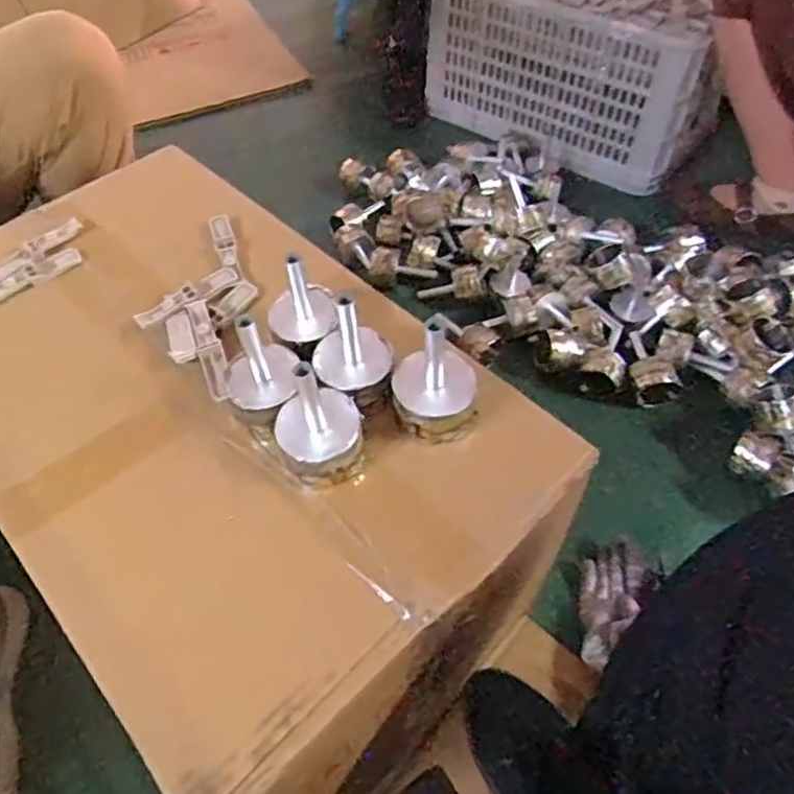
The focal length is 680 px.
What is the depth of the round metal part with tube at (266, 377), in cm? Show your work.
Edges: (243, 316), (271, 426)
Real size ≈ 8.5 cm
Apparent size = √((271 - 243)² + (426 - 316)²) = 114 px
Depth = focal length × real size / apparent size = 680 × 8.5 / 114 = 50.7 cm
